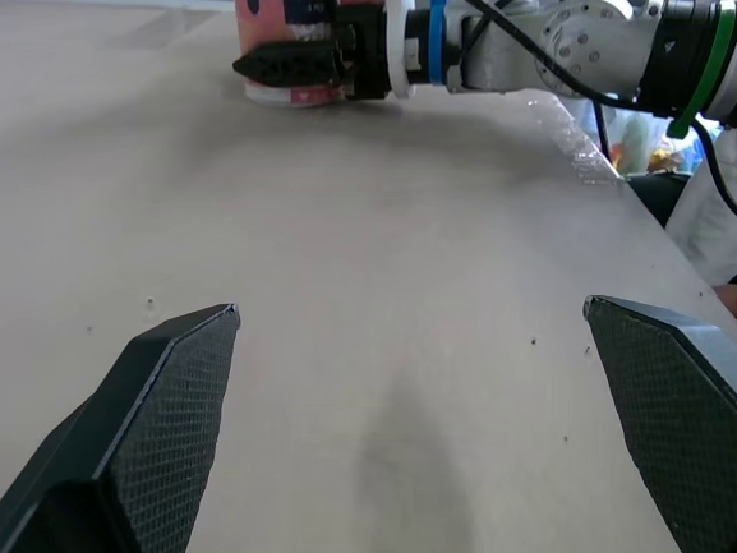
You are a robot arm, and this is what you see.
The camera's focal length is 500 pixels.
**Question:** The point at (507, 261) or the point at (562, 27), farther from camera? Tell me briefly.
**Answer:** That's the point at (562, 27).

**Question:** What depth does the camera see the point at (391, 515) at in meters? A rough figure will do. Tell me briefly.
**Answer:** Depth: 0.13 meters.

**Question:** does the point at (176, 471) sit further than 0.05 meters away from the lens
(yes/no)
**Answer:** Yes

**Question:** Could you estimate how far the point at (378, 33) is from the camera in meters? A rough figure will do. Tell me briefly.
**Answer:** The camera is 0.32 meters from the point at (378, 33).

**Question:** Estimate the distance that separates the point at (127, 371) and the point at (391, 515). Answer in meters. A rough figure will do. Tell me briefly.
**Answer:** Close to 0.09 meters.

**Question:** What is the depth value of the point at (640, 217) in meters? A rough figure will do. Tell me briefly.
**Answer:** Around 0.26 meters.

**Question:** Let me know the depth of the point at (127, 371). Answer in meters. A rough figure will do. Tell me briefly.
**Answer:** The camera is 0.07 meters from the point at (127, 371).

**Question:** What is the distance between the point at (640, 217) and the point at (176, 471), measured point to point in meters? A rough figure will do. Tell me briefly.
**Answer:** Straight line: 0.26 meters.

